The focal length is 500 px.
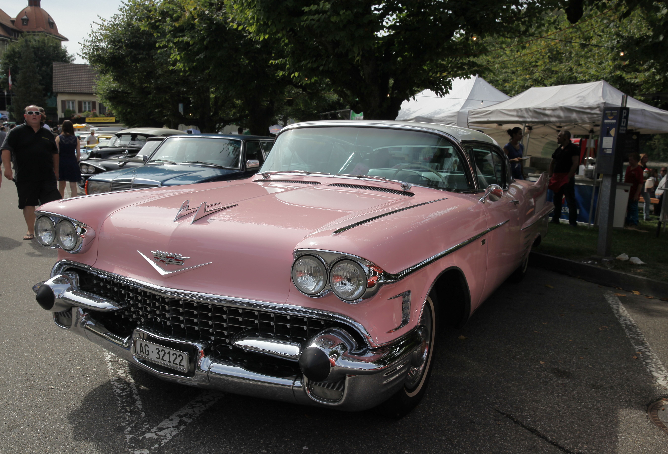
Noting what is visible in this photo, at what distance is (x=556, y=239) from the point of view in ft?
26.3

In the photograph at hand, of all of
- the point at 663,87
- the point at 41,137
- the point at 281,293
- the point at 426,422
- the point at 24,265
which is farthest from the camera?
the point at 663,87

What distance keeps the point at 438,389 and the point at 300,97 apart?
2262cm

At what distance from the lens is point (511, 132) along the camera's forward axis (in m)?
9.63

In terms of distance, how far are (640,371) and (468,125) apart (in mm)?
10260

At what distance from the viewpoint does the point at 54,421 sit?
2586 millimetres

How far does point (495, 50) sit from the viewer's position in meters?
24.9

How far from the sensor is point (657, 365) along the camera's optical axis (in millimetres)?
3613

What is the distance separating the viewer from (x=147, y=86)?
81.9ft

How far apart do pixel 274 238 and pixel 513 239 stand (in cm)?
256

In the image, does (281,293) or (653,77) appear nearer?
(281,293)

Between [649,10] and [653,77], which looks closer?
[649,10]

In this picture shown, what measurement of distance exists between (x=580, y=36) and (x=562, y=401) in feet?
72.8

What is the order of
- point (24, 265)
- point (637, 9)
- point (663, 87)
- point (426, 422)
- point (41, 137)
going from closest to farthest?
1. point (426, 422)
2. point (24, 265)
3. point (41, 137)
4. point (637, 9)
5. point (663, 87)

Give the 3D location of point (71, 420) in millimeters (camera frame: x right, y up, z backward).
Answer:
(-1359, -1001, -2607)

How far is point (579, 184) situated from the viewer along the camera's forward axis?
408 inches

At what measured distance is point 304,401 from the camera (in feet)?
7.18

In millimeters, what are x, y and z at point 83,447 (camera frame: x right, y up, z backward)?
(-1180, -1037, -2371)

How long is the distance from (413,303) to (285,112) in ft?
134

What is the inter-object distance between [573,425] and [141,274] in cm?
243

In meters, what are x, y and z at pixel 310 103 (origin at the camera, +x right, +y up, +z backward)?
(-0.98, 5.24, -21.34)

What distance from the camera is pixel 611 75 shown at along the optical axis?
758 inches

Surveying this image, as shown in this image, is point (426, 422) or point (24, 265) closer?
point (426, 422)
